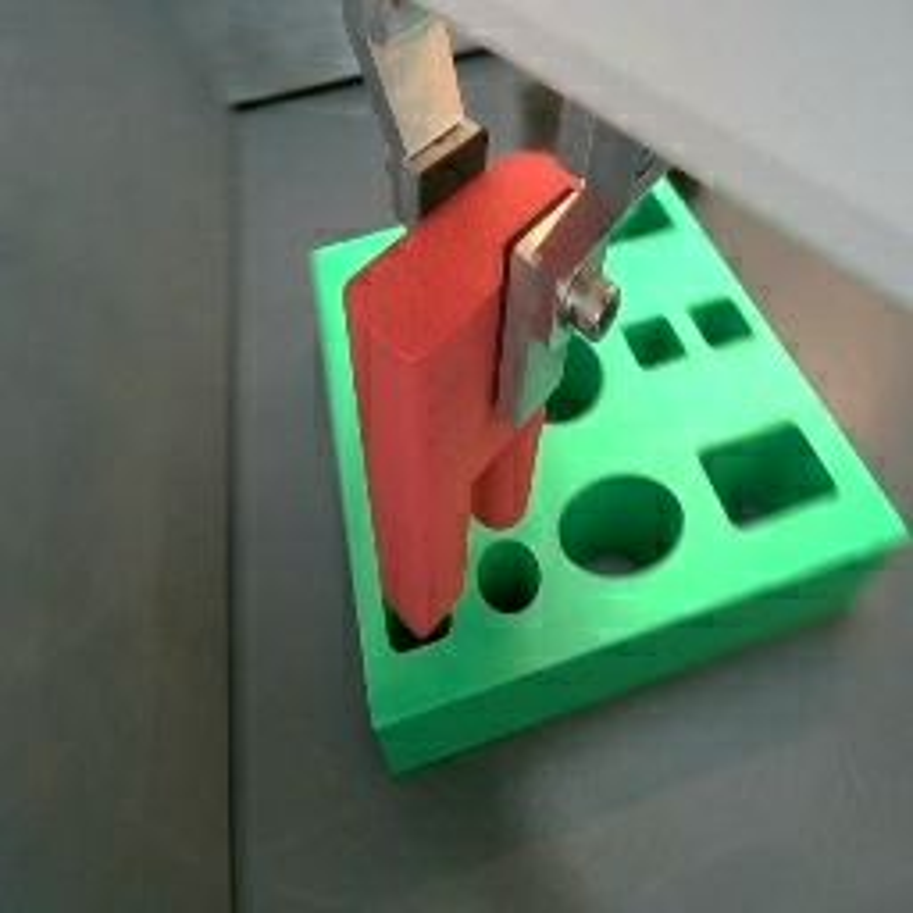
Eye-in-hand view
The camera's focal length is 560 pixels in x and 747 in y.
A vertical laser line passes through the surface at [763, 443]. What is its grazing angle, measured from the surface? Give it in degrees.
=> approx. 6°
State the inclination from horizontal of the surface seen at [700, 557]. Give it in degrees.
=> approx. 1°
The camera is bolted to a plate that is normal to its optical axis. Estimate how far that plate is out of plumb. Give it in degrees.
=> approx. 52°
